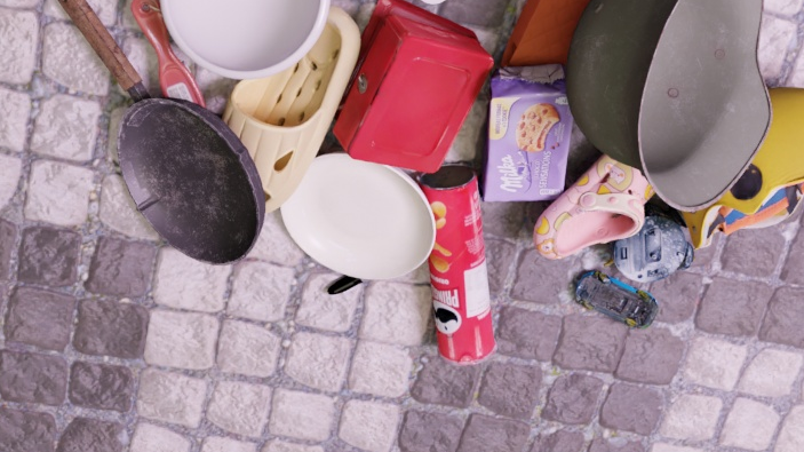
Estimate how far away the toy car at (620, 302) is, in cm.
128.2
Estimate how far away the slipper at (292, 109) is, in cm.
112.5
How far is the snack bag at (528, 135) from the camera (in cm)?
116.1
